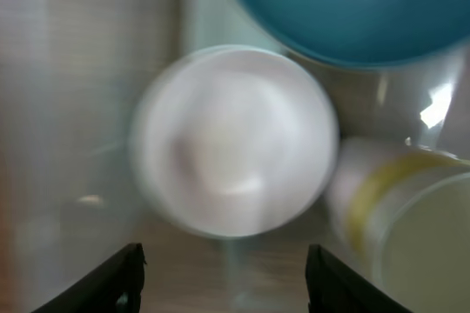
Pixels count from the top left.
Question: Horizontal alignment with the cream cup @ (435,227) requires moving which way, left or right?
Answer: right

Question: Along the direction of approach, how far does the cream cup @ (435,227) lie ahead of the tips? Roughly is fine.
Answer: 2 cm

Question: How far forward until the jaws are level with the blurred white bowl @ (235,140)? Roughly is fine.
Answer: 12 cm

